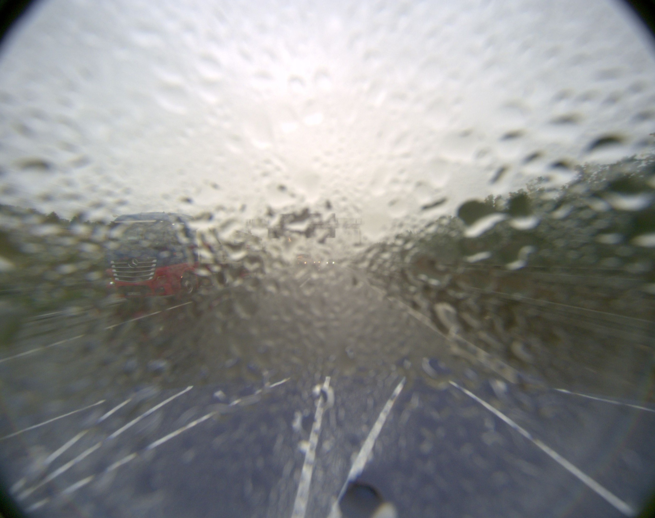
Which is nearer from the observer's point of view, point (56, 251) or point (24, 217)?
point (56, 251)

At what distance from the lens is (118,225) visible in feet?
29.9

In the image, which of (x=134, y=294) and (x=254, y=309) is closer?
(x=254, y=309)

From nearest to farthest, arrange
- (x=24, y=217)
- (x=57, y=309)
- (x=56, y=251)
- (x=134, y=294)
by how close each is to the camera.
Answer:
(x=134, y=294)
(x=57, y=309)
(x=56, y=251)
(x=24, y=217)

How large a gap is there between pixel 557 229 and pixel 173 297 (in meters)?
42.2

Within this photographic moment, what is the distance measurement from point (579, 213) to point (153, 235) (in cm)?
4172

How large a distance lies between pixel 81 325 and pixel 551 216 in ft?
143

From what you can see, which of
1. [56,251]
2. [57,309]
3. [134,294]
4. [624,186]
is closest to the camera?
[134,294]

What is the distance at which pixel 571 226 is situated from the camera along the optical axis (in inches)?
1201

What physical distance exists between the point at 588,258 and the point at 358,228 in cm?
3029

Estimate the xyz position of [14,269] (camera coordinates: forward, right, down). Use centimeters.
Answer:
(1239, -1691, 42)

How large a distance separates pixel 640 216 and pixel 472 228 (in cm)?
2792

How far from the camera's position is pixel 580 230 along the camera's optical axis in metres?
27.5

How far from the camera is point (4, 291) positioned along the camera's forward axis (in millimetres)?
8971

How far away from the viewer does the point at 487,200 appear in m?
45.3

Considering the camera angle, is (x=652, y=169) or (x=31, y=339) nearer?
(x=31, y=339)

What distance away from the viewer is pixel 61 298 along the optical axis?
34.9 ft

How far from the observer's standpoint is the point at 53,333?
5.74 m

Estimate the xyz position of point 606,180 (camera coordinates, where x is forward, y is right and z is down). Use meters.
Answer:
(27.10, 32.67, -9.47)

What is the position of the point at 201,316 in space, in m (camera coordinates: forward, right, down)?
(6.89, -3.81, 1.64)

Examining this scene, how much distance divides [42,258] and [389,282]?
21994 mm

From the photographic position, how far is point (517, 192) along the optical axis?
124 feet

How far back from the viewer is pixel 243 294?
11.6 m
